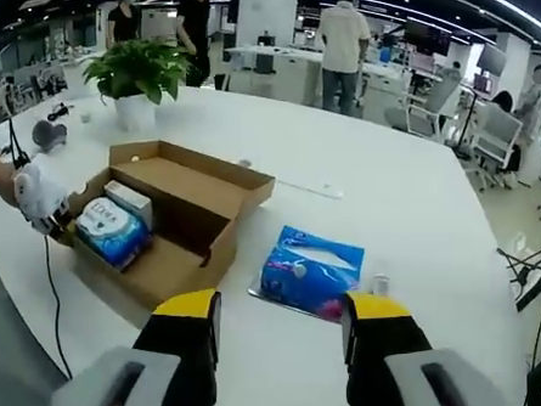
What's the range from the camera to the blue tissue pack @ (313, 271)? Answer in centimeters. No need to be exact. 33 cm
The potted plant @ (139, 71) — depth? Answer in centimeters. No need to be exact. 63 cm
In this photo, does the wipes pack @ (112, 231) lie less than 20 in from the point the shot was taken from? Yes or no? yes
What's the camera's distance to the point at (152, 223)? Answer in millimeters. 423 mm
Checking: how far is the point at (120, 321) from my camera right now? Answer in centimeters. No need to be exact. 29 cm
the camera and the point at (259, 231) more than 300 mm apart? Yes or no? yes
